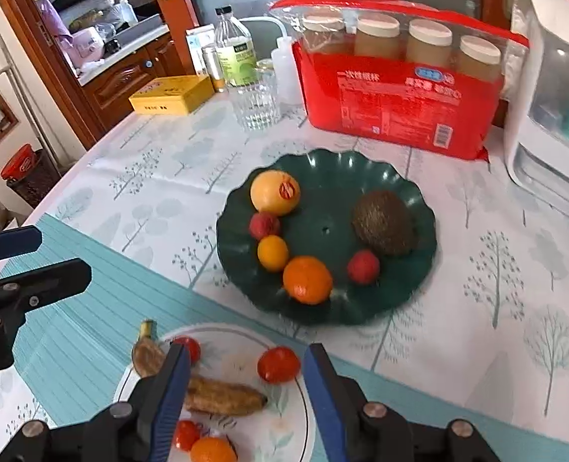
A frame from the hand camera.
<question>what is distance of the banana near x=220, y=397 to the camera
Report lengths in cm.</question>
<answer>21.9 cm</answer>
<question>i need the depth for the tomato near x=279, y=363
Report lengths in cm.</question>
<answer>23.8 cm</answer>
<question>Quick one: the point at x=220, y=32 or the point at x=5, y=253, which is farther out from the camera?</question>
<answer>the point at x=220, y=32</answer>
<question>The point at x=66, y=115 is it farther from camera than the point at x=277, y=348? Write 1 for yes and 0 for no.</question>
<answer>1</answer>
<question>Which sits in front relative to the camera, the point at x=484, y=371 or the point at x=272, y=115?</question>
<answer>the point at x=484, y=371</answer>
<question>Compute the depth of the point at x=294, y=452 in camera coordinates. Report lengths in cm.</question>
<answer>20.9 cm</answer>
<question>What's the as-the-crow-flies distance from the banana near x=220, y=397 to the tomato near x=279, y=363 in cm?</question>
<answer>5.7 cm</answer>
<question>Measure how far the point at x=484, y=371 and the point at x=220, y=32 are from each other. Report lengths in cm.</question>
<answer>66.7 cm</answer>
